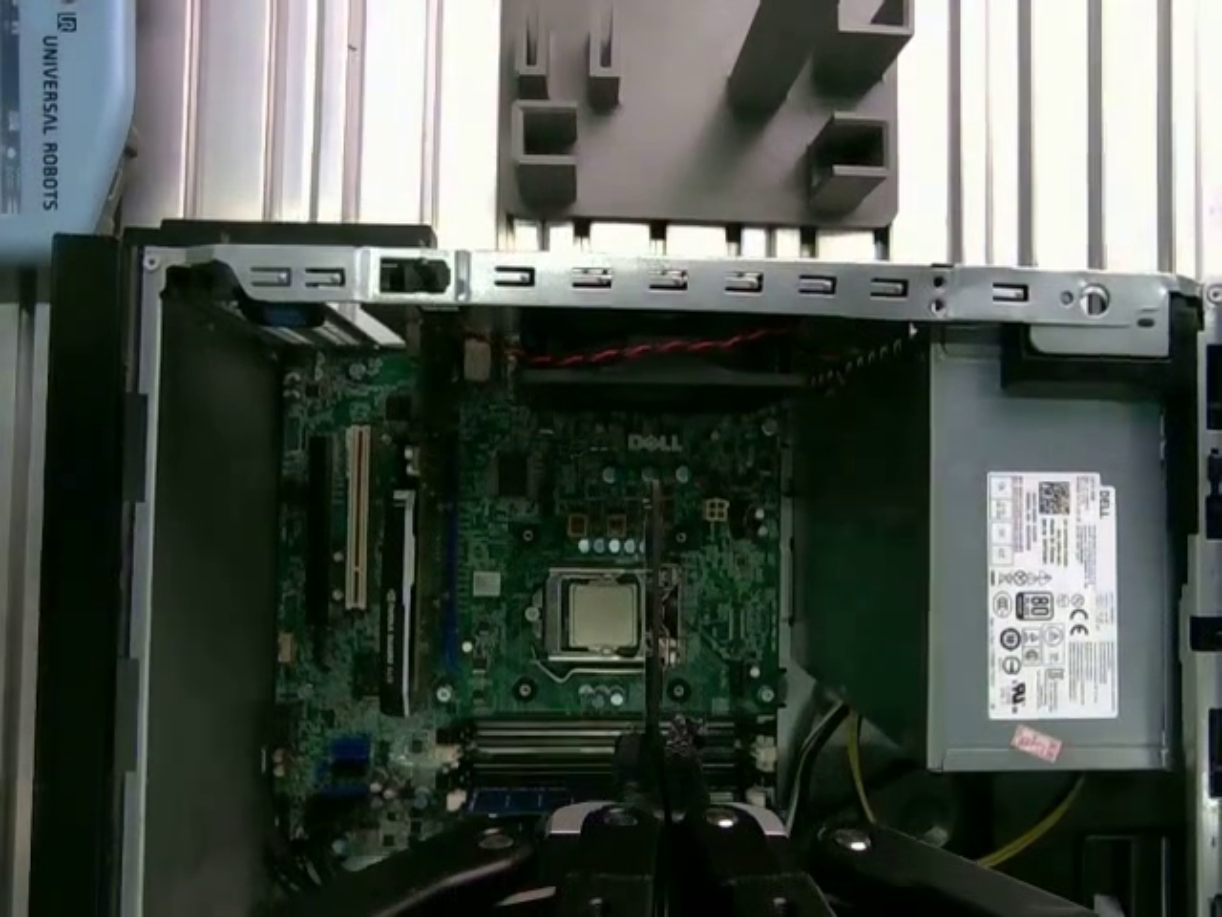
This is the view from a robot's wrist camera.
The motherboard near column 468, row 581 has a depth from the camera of 37 centimeters.
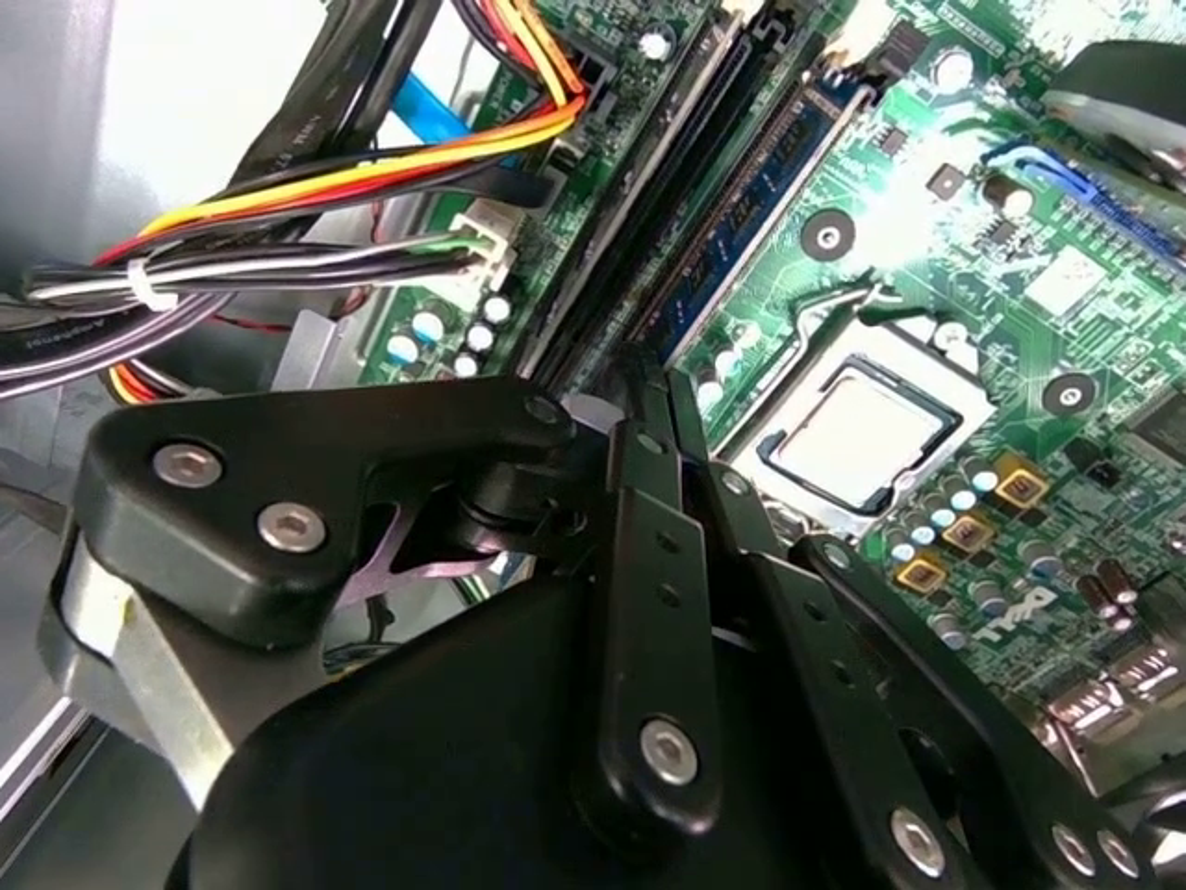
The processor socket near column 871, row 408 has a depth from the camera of 18 centimeters.
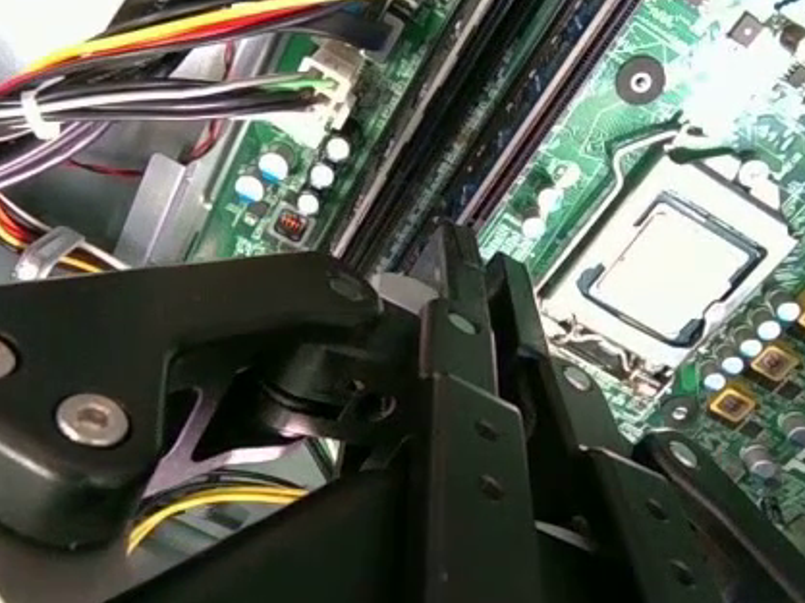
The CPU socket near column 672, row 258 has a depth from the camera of 21 centimeters.
